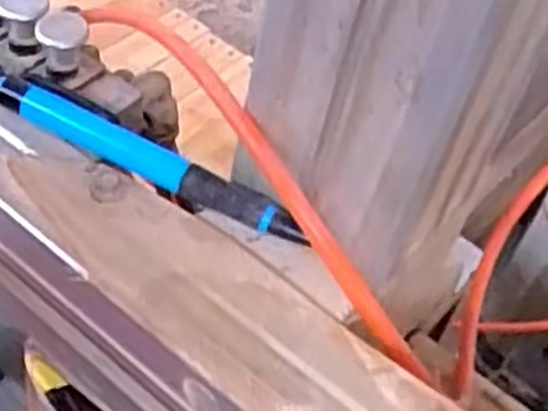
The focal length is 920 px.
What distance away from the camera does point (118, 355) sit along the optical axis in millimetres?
315

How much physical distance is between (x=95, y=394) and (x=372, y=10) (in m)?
0.19

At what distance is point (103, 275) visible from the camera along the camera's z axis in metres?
0.28

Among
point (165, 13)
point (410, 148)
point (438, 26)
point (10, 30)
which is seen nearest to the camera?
point (438, 26)

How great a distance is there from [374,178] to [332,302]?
4.2 centimetres

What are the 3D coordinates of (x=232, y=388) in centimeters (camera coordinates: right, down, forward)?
(-1.2, 5.4, 27.4)

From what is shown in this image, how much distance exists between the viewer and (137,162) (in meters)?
0.31

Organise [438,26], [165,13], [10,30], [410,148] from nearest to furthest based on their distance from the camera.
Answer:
[438,26] → [410,148] → [10,30] → [165,13]

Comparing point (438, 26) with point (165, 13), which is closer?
point (438, 26)

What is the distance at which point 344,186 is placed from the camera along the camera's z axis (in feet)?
0.95

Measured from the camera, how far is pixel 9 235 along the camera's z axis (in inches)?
12.50

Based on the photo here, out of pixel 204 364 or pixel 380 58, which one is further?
pixel 204 364

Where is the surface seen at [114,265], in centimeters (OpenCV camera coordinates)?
(-5.0, 1.9, 28.5)

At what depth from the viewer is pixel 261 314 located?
28.4 centimetres

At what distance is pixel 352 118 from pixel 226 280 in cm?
6.4

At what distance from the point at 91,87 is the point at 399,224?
12.8cm

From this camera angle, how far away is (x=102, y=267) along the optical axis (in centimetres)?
28.4

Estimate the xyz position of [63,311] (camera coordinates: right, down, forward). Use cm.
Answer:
(-7.5, 3.8, 32.4)

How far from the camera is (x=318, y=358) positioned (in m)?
0.28

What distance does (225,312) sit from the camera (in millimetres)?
283

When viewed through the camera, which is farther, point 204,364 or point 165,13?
point 165,13

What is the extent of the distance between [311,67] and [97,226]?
3.36 inches
